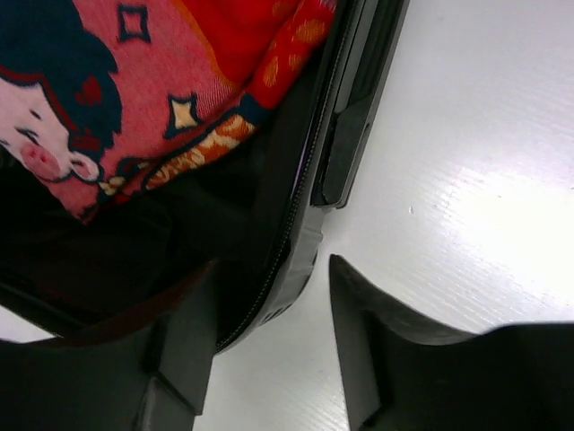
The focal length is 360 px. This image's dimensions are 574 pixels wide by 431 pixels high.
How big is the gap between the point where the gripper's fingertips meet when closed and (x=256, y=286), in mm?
13

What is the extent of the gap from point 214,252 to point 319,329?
0.301 ft

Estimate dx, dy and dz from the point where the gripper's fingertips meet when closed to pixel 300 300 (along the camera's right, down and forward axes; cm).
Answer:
(1.3, 3.9, 10.0)

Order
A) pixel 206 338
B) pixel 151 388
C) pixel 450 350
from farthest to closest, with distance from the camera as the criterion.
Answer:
pixel 206 338 → pixel 151 388 → pixel 450 350

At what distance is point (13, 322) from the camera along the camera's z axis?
13.12 inches

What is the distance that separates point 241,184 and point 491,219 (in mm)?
165

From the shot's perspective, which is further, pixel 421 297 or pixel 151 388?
pixel 421 297

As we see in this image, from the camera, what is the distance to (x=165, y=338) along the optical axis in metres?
0.077

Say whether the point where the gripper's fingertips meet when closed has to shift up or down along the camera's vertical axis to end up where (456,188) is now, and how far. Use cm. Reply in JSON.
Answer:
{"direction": "up", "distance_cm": 3.8}

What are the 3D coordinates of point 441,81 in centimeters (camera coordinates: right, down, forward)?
(10.3, -9.2, 23.6)

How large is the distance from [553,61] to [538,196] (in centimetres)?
8.5

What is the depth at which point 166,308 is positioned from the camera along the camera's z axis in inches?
3.51

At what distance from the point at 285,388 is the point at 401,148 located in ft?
0.601

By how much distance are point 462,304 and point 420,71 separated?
6.17 inches

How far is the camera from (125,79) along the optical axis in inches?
8.38

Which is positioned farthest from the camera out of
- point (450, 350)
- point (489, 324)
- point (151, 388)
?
point (489, 324)

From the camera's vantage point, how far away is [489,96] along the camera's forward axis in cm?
22.6

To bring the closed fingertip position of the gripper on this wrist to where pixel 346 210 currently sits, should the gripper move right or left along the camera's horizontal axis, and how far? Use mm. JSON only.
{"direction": "right", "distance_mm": 45}

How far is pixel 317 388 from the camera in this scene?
239mm

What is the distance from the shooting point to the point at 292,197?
0.491 feet

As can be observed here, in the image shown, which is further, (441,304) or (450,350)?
(441,304)

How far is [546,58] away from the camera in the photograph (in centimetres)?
21.8

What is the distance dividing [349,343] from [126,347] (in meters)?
0.058

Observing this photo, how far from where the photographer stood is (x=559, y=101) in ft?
0.700

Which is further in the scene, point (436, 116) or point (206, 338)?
point (436, 116)

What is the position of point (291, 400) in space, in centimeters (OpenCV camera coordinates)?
(0.2, 12.5, 24.3)

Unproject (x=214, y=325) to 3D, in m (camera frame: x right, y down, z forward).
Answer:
(-0.027, 0.039, 0.129)
